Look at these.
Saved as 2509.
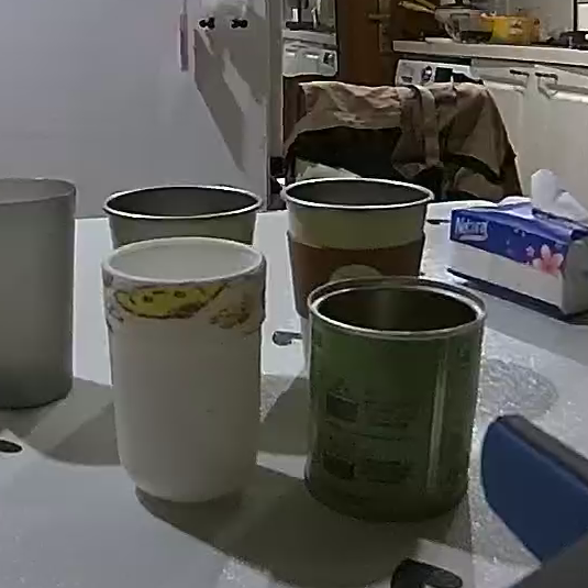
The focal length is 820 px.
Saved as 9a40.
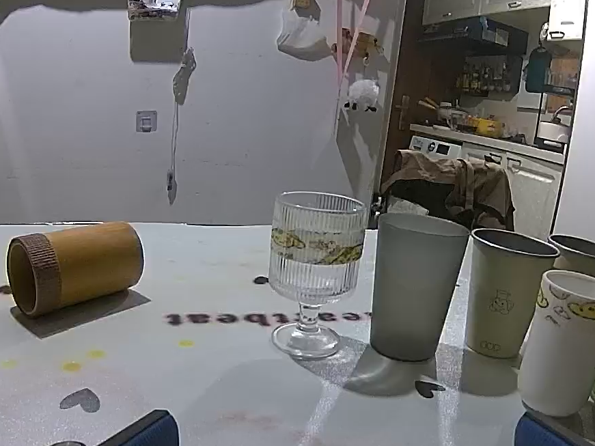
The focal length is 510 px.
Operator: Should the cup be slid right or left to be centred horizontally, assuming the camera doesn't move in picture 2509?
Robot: right
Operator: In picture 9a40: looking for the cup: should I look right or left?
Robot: right
